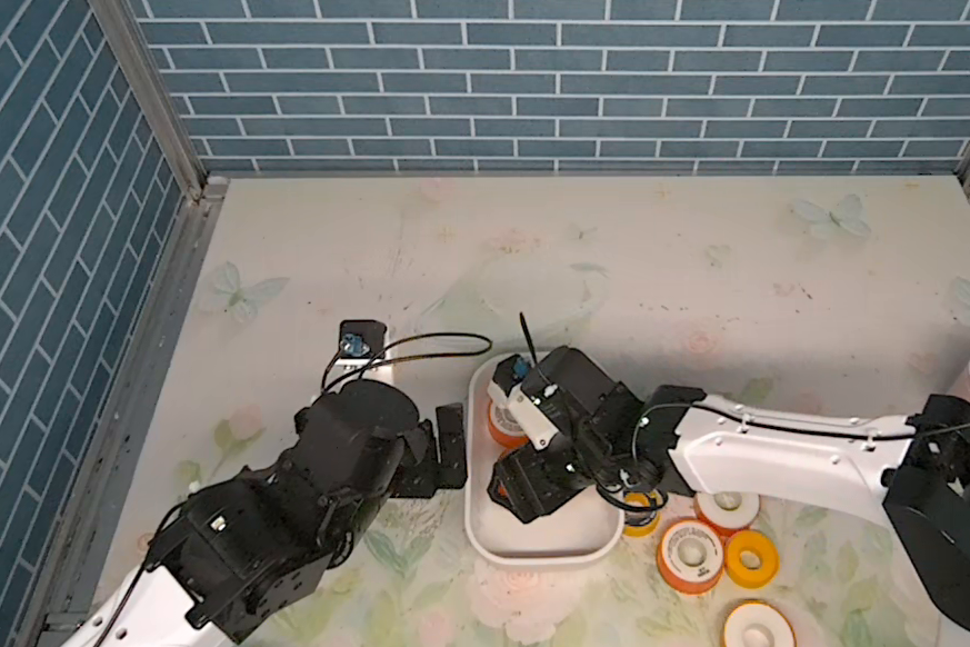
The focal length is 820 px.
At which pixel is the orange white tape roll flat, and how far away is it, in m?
(690, 554), 0.871 m
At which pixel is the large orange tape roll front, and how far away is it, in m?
(759, 645), 0.820 m
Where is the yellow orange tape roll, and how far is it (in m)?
(752, 561), 0.871 m
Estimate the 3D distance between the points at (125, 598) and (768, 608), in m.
0.607
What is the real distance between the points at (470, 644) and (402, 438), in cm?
38.7
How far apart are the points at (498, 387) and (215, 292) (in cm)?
49.8
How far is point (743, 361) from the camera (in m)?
1.034
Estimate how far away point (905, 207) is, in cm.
122.2
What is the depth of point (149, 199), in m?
1.156
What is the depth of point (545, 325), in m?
1.060
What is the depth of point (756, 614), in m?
0.823
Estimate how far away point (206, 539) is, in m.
0.493
